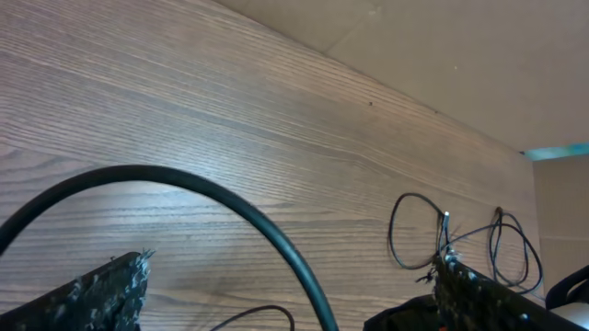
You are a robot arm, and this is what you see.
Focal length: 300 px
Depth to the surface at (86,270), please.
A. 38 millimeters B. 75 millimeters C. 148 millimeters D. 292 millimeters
D

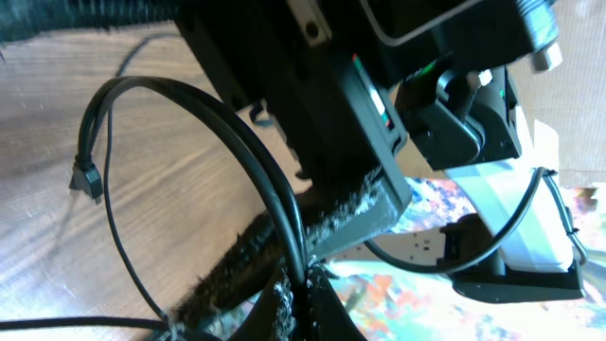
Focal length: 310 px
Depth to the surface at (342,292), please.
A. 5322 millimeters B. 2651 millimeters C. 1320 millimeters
C

